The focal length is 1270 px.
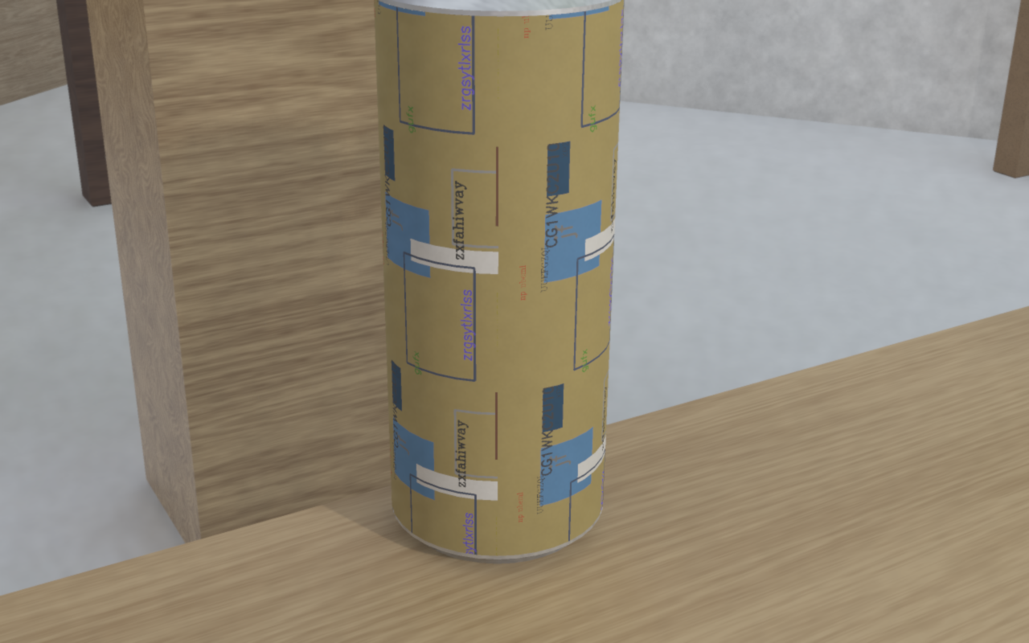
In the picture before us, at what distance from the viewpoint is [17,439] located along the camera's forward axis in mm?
1822

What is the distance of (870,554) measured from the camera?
30.7 cm

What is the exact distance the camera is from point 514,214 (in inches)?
10.34

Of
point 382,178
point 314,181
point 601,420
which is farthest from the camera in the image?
point 314,181

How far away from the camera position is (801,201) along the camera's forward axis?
283.7 centimetres

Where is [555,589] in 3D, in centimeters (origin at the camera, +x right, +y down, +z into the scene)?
(0.9, 6.2, 29.3)

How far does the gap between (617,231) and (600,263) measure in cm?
237.8

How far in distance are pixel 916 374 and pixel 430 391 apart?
0.183 metres

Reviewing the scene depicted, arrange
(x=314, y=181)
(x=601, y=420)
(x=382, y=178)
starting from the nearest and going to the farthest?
(x=382, y=178) → (x=601, y=420) → (x=314, y=181)

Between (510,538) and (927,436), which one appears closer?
(510,538)

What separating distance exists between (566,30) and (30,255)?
243.4 cm

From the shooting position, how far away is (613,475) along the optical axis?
34.0cm

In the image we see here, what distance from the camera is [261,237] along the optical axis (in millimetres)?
1397

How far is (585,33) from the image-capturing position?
0.833ft

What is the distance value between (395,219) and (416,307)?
0.020 meters

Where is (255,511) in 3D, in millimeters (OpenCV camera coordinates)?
(-309, 227, 1519)

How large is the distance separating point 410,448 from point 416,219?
0.057 meters

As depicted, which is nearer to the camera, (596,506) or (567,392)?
(567,392)

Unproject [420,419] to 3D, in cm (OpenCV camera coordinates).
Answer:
(-2.1, 2.2, 28.9)

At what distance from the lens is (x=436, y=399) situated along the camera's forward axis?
284mm

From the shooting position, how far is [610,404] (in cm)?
193.4
